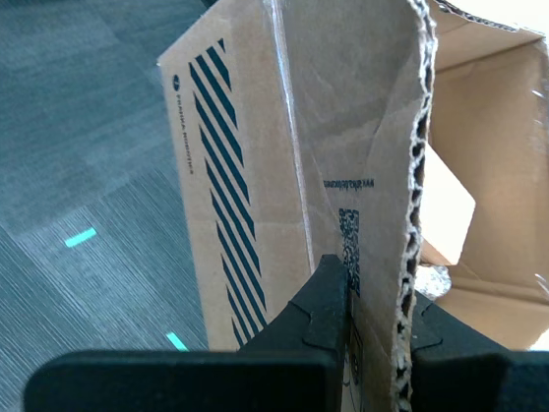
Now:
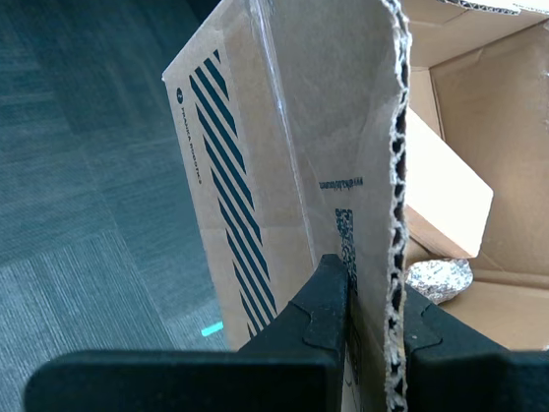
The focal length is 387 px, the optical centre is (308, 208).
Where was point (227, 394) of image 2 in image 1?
on the gripper
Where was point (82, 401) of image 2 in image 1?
on the gripper
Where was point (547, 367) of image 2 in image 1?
on the gripper
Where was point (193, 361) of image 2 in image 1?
on the gripper
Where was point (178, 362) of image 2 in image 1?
on the gripper
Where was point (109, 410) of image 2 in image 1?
on the gripper
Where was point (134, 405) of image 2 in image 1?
on the gripper
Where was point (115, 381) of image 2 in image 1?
on the gripper
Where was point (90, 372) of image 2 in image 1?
on the gripper
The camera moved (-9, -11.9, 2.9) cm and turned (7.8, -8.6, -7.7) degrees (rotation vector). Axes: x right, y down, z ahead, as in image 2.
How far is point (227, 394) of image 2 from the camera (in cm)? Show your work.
In image 1: it moves with the camera, so can't triangulate
Depth ≈ 3.4 cm
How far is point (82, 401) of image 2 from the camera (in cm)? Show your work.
In image 1: it moves with the camera, so can't triangulate
Depth ≈ 3.4 cm
